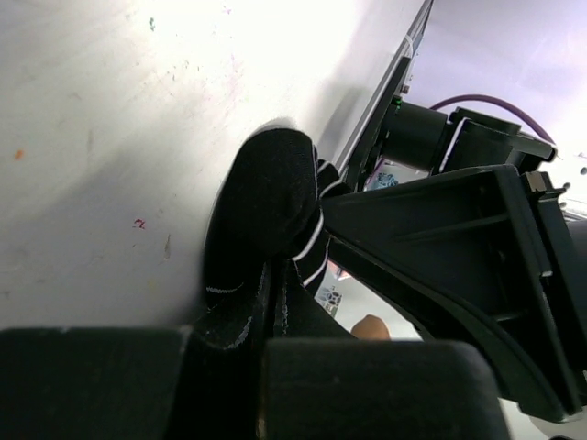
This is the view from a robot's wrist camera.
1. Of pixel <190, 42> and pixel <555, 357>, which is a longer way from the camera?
Pixel <555, 357>.
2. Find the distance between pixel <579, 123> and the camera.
About 567 mm.
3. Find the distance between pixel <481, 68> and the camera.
About 573 mm.
